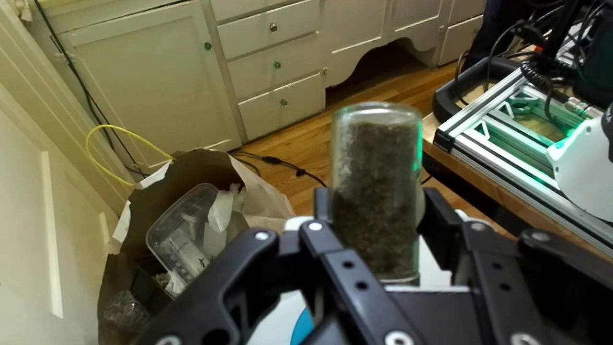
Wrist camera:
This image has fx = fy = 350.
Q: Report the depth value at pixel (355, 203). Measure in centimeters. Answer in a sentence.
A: Pixel (355, 203) appears at a camera distance of 15.3 cm.
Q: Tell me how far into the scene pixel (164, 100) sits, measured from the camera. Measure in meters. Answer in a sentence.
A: Pixel (164, 100) lies at roughly 1.486 m from the camera.
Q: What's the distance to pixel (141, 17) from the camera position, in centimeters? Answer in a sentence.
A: Pixel (141, 17) sits 123.2 cm from the camera.
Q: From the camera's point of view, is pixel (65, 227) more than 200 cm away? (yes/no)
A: No.
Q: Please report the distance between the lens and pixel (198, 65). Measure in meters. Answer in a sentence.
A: Pixel (198, 65) lies at roughly 1.446 m from the camera.
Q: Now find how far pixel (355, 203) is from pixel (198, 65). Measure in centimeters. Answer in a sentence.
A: The actual distance between pixel (198, 65) and pixel (355, 203) is close to 145.2 cm.
